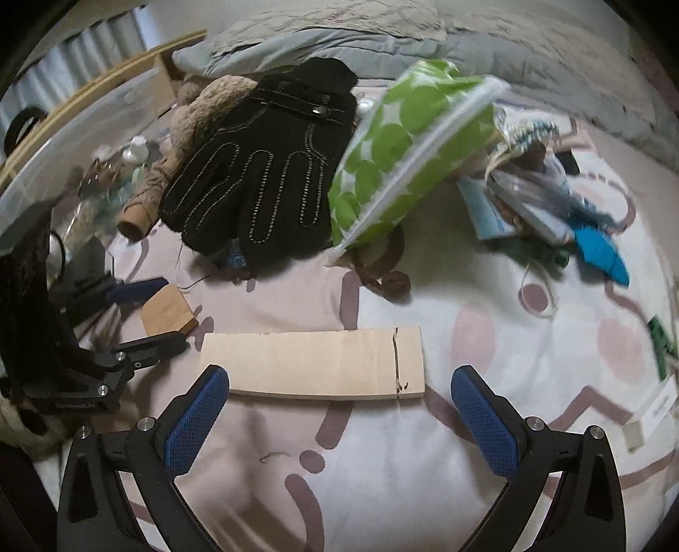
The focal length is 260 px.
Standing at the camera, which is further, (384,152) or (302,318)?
(302,318)

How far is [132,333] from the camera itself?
0.171 meters

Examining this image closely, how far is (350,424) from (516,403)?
9.1 cm

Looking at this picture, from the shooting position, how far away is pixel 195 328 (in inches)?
6.47

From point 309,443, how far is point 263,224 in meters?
0.135

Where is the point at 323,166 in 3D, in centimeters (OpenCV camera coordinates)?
(-1.5, -9.8, 18.9)

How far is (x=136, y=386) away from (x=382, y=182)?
0.714ft

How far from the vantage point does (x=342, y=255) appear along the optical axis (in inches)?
7.05

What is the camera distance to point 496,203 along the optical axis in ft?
0.519

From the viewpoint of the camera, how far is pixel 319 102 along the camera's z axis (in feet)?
0.678

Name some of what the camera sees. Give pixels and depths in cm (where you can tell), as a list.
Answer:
- long pale wooden block [313,366]: 12.3 cm
- clear bin [64,140]
- wooden square [167,312]: 16.7 cm

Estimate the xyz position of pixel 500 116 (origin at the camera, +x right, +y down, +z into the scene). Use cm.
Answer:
(17.0, -18.7, 19.4)

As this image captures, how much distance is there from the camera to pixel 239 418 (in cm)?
12.7

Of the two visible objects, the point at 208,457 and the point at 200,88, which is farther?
the point at 200,88

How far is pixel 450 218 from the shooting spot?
18.6 centimetres

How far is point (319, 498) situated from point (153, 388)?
0.437 feet

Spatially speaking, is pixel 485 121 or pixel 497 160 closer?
pixel 485 121

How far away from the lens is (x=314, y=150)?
19.2cm
